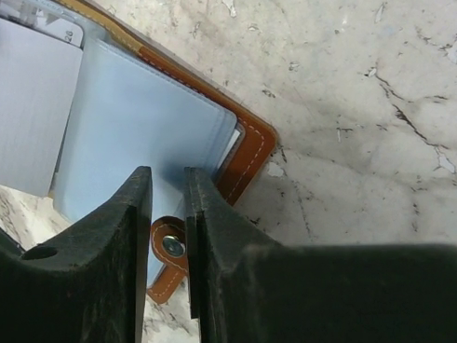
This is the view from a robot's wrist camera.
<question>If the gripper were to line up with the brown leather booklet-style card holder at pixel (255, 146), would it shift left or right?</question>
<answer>Right.</answer>
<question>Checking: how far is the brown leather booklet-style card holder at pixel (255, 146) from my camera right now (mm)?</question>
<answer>137 mm.</answer>
